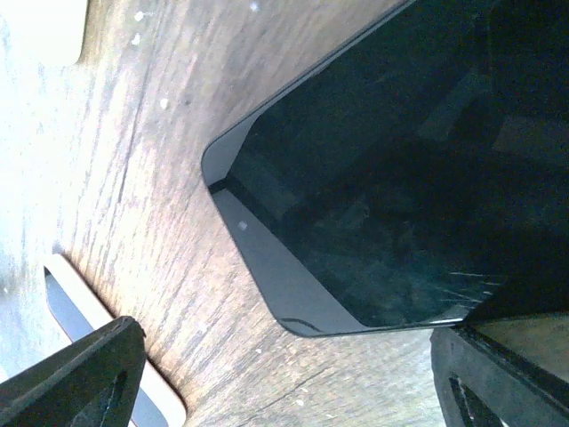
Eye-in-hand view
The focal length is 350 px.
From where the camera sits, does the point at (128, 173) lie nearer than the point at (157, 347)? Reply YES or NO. YES
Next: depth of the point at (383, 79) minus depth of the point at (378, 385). -4.3 cm
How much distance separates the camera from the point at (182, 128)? 12.9 cm
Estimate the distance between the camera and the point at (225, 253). 14.0 cm
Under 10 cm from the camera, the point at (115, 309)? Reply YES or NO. NO
